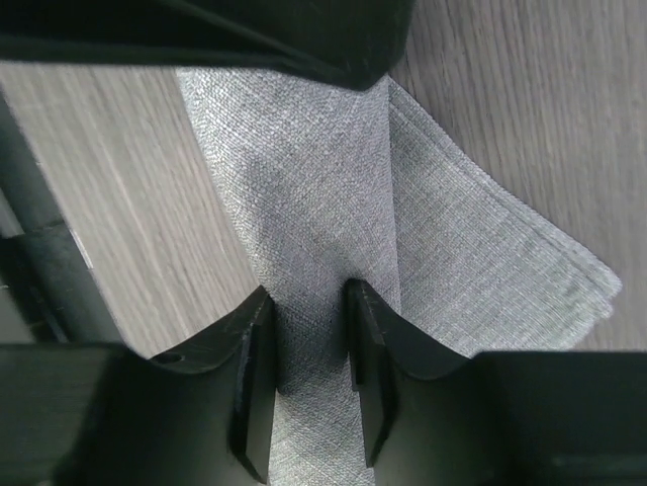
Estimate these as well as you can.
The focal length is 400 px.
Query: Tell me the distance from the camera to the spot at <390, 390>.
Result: 2.5 inches.
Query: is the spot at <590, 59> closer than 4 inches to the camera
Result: No.
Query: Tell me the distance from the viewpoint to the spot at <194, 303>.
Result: 6.5 inches.
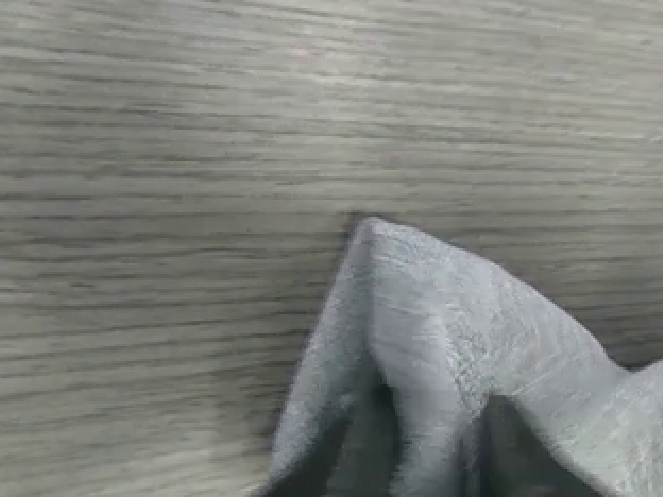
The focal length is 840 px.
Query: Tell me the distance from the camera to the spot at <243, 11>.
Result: 5.3 inches.
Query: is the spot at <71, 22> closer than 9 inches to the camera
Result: Yes.
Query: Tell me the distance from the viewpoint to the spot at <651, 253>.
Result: 7.4 inches.
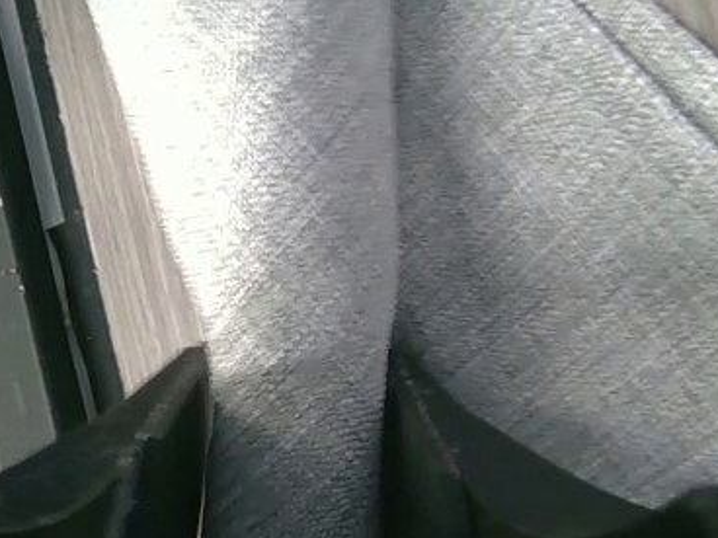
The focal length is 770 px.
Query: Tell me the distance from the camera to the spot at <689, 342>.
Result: 4.6 inches.
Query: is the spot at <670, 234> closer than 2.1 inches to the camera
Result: No.
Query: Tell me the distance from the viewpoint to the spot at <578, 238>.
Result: 5.0 inches.
